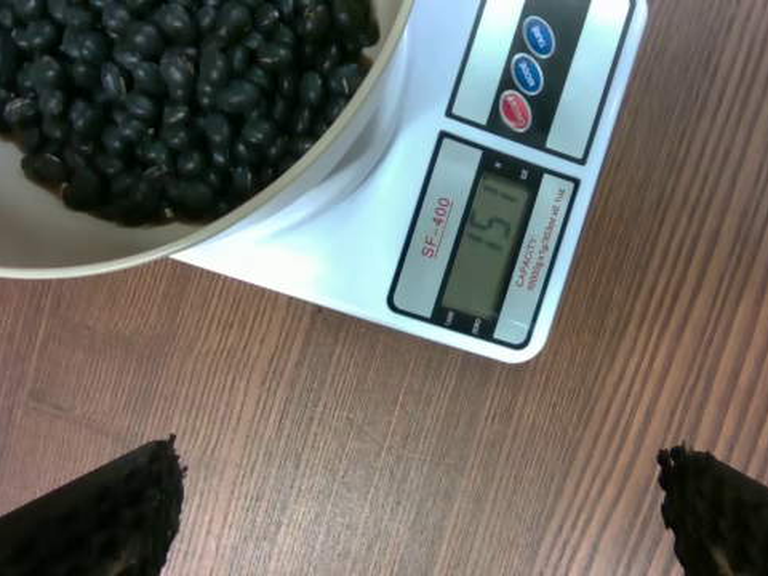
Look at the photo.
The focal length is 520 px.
Q: I'm trying to aim at the display at (495,224) — tell me the sideways and up/down shift. Measure in mm. Answer in a sentence.
A: Before approaching the display at (495,224), the arm must first move 23 mm right and 10 mm up.
Q: Seen from my wrist camera, is the scale at (424,245) above or below my line, and how far? Measure in mm. Answer in a sentence.
A: In the eye-in-hand camera, the up/down gap between the gripper's aim and the scale at (424,245) is 4 mm up.
Q: Checking alignment with the bowl at (2,231): does the arm go left or right? Answer in a sentence.
A: With respect to the fingers, the bowl at (2,231) is located on the left.
Q: So how far away from us is the bowl at (2,231) in this picture? Measure in mm. Answer in a sentence.
A: Measured from the camera, the bowl at (2,231) is 134 mm away.
Q: Ignoring left-right and up-down, how far ahead of the fingers along the gripper's pointing direction is the display at (495,224)? Measure in mm. Answer in a sentence.
A: The forward offset of the display at (495,224) from the gripper's fingertips along the tool axis is 111 mm.
Q: Compute the up-down displacement of the bowl at (2,231) from the gripper's pointing axis in the end effector's frame. Measure in mm. Answer in a sentence.
A: Viewed through the wrist-mounted camera, the bowl at (2,231) is displaced vertically from the gripper's boresight by 27 mm up.
